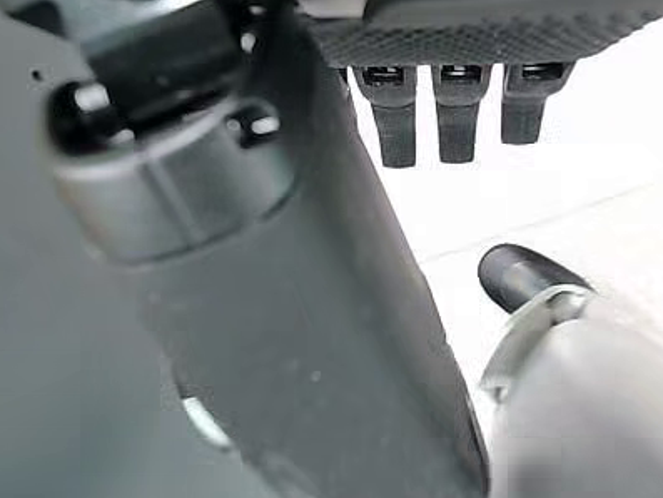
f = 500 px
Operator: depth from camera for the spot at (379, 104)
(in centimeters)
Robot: 12.9
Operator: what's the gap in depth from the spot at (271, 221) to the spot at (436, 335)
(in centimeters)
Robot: 3.1
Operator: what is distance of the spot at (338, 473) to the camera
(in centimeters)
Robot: 8.7
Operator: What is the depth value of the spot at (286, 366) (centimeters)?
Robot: 7.2
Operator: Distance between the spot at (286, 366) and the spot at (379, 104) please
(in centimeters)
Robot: 8.1
